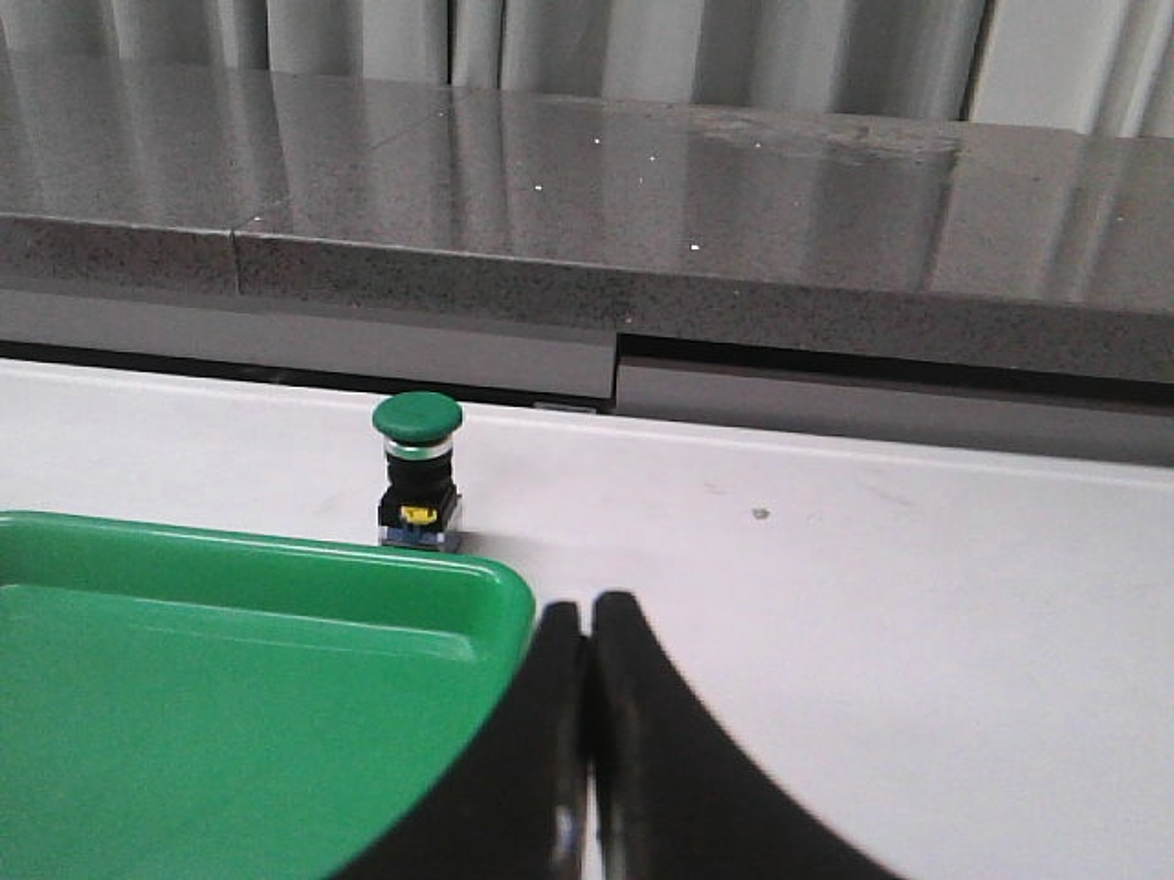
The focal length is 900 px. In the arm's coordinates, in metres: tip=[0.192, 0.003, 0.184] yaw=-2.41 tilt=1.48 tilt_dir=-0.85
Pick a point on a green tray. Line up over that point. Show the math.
Green tray: pixel (230, 704)
Going straight down, the gripper lands: below the image
Gap right in the image ≈ -0.124 m
Gap up in the image ≈ 0.163 m
Image right, in the arm's axes = (cos(yaw), sin(yaw)) = (cos(-2.41), sin(-2.41)) = (-0.744, -0.668)
Image up, in the arm's axes = (-sin(yaw), cos(yaw)) = (0.668, -0.744)
Move = gap right × image right + gap up × image up = -0.124 × (-0.744, -0.668) + 0.163 × (0.668, -0.744) = (0.201, -0.038) m
Target = tip + move = (0.192, 0.003) + (0.201, -0.038) = (0.393, -0.035) m
Distance to move = √(0.201² + (-0.038)²) = 0.205 m
Lined up before the move (within 0.02 m)? 0.205 ≥ 0.02, so no
